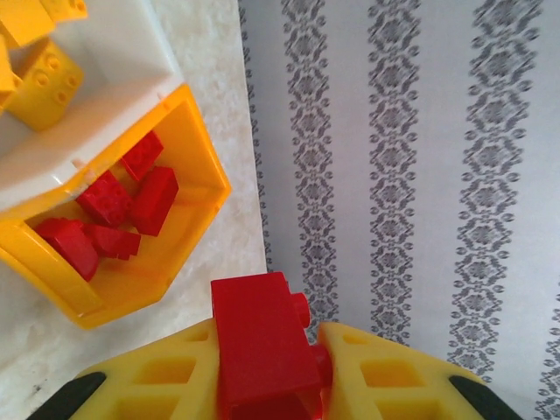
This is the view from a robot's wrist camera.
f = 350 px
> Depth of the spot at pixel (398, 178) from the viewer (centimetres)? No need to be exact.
Around 54 cm
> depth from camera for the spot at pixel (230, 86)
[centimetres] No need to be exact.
Around 49 cm
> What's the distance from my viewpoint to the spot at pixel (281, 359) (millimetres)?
Around 73 mm
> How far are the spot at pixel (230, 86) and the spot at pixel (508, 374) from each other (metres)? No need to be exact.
Around 0.65 m
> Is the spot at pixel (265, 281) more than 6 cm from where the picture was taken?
Yes
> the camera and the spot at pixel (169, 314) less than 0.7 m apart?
Yes
